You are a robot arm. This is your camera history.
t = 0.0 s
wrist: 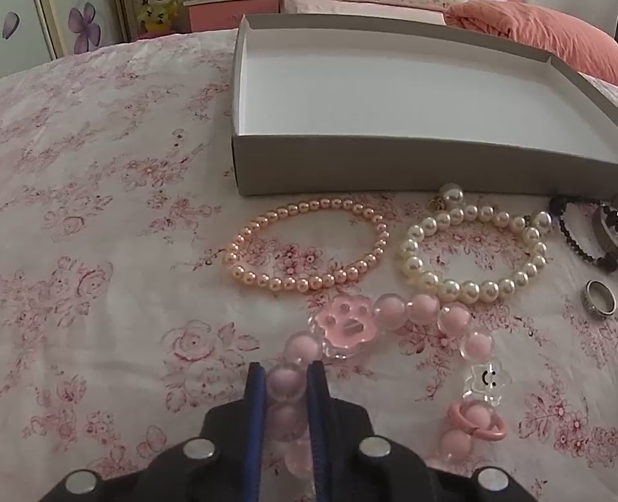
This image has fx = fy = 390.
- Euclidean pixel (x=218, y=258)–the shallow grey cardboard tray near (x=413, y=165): 100 millimeters.
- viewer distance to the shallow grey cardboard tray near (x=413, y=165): 178 millimeters.
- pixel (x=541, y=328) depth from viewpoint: 146 millimeters.
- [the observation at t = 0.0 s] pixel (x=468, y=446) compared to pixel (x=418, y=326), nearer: Pixel (x=468, y=446).
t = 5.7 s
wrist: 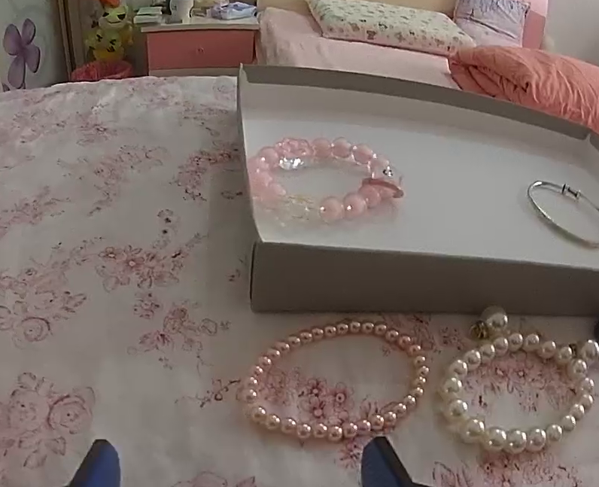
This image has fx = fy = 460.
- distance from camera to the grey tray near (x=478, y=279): 180 millimeters.
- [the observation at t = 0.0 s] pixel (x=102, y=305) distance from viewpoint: 142 millimeters.
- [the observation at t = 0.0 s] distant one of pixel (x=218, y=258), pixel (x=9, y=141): Pixel (x=9, y=141).
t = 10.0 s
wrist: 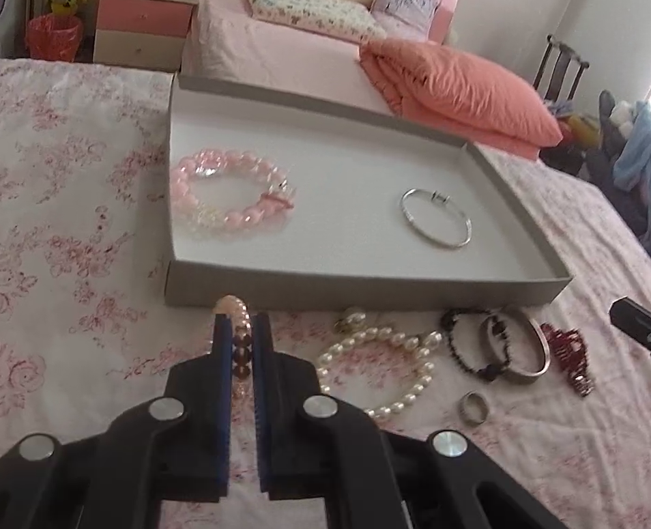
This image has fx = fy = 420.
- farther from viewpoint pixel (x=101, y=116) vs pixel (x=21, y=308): Pixel (x=101, y=116).
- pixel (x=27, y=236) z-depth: 189 millimeters.
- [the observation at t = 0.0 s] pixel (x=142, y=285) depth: 149 millimeters.
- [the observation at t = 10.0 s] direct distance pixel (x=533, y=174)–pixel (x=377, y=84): 1015 millimeters.
